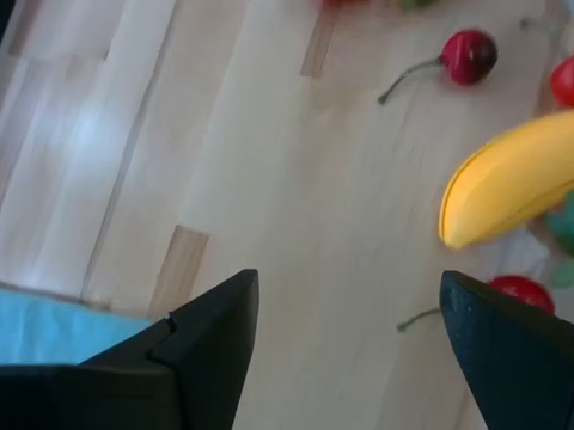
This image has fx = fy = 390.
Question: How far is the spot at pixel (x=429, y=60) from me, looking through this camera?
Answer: About 18.5 cm.

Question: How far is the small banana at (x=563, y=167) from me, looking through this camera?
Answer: About 13.3 cm.

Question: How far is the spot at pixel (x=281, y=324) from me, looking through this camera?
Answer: About 19.1 cm.

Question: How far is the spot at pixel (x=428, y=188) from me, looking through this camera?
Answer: About 17.6 cm.

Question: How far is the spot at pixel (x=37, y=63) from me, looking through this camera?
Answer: About 27.5 cm.

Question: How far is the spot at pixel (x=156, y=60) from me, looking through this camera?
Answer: About 24.1 cm.

